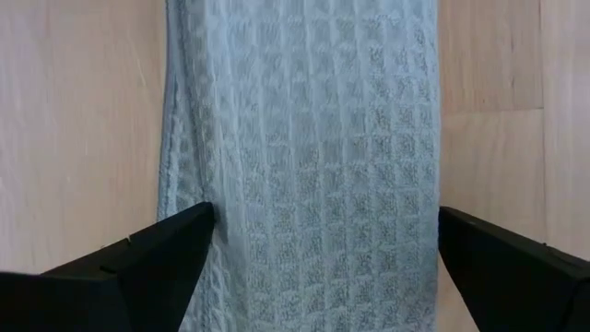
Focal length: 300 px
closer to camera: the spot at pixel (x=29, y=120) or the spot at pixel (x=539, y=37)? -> The spot at pixel (x=539, y=37)
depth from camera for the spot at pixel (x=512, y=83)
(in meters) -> 0.108 m
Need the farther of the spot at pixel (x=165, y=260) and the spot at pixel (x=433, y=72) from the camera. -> The spot at pixel (x=433, y=72)
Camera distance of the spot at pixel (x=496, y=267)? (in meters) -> 0.076 m
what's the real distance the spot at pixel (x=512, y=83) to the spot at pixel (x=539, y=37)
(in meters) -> 0.019 m
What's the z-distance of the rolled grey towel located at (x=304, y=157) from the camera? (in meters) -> 0.093 m
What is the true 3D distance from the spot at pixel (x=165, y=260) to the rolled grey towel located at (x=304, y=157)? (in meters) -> 0.048 m
